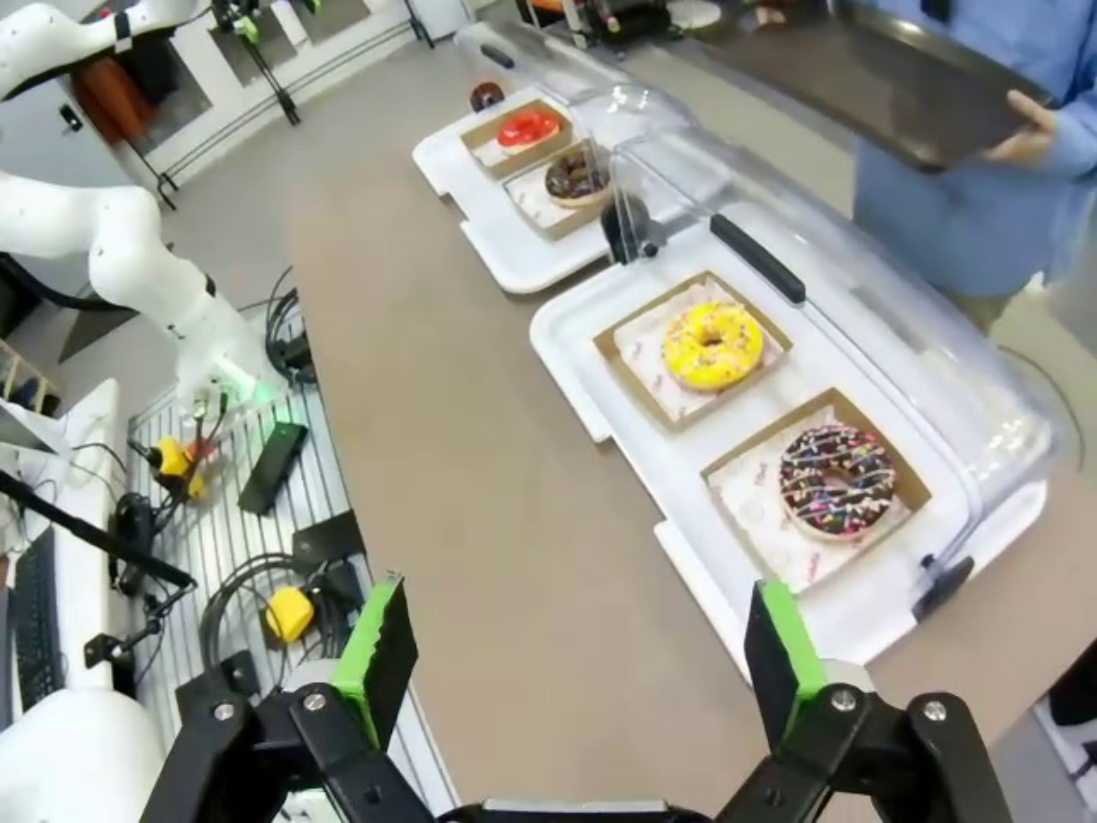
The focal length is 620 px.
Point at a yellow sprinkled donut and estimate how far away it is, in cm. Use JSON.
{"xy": [713, 342], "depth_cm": 57.6}
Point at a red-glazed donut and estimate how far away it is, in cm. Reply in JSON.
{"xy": [523, 129], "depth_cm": 84.2}
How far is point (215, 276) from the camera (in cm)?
267.1
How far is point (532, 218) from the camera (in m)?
0.762
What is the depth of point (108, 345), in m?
2.793
